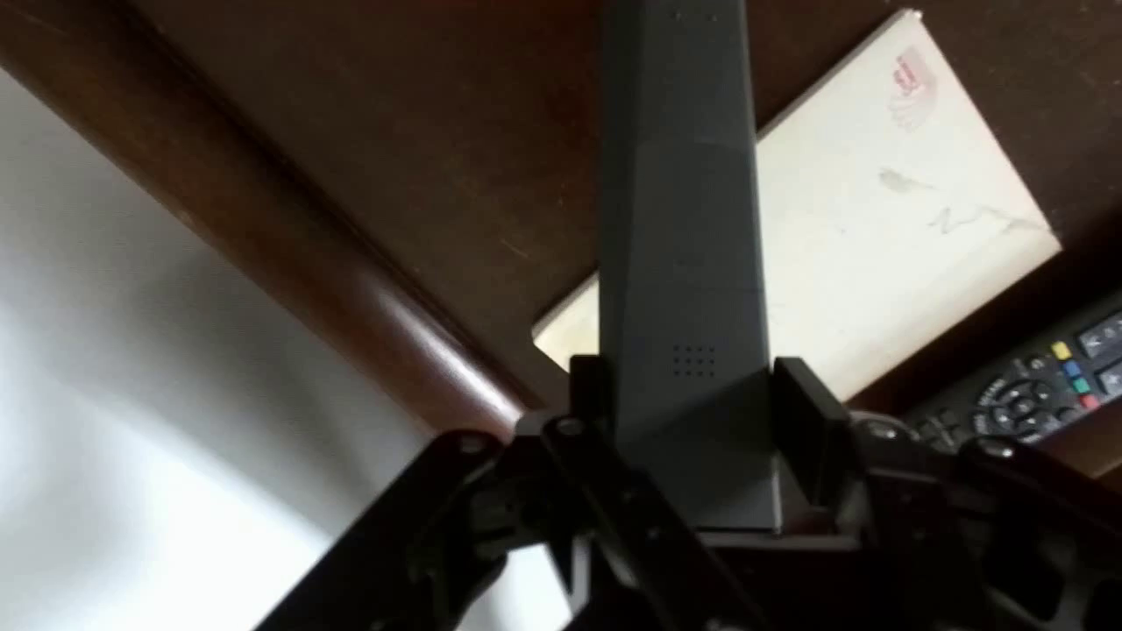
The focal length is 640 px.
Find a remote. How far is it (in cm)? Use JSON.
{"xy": [692, 219], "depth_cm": 16.4}
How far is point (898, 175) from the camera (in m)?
0.26
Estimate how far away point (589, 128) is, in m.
0.25
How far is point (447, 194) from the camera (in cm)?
26.6
